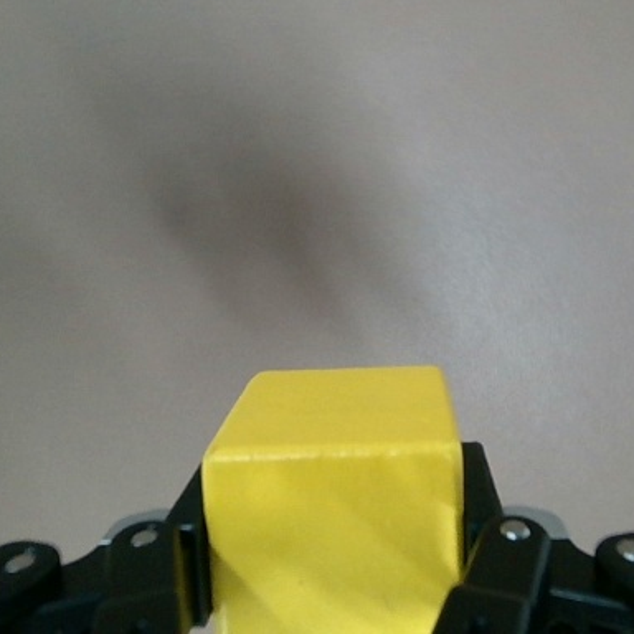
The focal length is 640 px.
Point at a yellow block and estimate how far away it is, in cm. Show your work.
Location: (331, 469)
Opposite edges: (205, 500), (461, 500)
Size in pixels = 461 − 205 = 256 px
Physical size ≈ 4.9 cm
Depth = focal length × physical size / size in pixels = 640 × 4.9 / 256 = 12.2 cm
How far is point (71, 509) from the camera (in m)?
0.324
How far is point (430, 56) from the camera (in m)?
0.317
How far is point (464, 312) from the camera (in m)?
0.326
